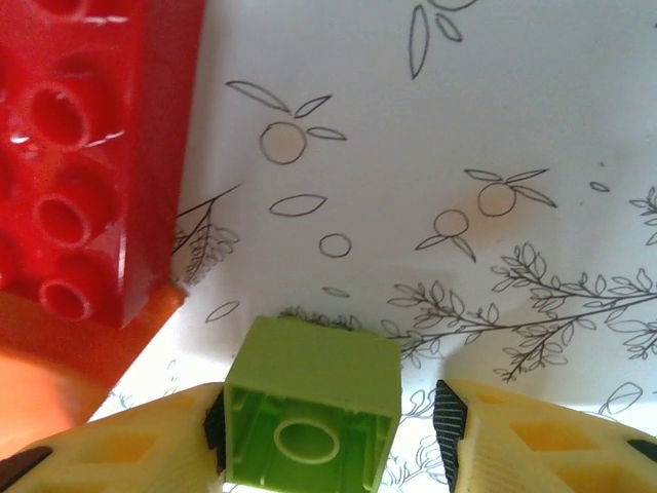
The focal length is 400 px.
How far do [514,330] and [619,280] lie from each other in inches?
0.85

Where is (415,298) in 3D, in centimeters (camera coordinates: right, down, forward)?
(1.8, 1.1, 8.5)

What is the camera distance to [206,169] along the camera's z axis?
7.8cm

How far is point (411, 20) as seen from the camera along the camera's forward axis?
6.1 cm

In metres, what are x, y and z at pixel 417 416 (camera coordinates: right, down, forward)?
(0.022, 0.043, 0.102)

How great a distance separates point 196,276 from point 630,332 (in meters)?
0.093

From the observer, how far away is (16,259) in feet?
0.223

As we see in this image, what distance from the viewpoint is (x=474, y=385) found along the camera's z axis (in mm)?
84

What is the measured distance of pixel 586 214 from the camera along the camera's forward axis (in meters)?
0.071

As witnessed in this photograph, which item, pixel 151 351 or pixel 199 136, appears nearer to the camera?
pixel 199 136

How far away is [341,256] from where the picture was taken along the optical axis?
0.271 feet

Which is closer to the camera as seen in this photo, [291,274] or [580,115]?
[580,115]

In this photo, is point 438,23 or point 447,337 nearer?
point 438,23

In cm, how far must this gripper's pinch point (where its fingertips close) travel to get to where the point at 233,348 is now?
2.8

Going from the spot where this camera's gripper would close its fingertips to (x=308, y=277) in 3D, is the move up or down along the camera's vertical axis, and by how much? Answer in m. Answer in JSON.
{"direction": "up", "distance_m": 0.029}

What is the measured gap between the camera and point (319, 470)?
84mm

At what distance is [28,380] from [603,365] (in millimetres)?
113

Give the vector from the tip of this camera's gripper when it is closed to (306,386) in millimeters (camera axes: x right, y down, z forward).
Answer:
(-6, -11, -22)

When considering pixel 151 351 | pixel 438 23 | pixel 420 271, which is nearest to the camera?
pixel 438 23

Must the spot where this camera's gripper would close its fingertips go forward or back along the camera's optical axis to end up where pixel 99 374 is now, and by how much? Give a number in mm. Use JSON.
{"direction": "back", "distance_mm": 22}

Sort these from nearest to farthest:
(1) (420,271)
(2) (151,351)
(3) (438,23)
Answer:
1. (3) (438,23)
2. (1) (420,271)
3. (2) (151,351)

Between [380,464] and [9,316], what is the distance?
0.239ft

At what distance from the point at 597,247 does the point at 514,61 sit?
38 mm

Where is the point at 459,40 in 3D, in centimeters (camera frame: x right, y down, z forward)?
(2.0, -3.2, 6.2)

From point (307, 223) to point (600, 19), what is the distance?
57 millimetres

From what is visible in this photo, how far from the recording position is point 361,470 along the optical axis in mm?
84

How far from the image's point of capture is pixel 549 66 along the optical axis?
0.202ft
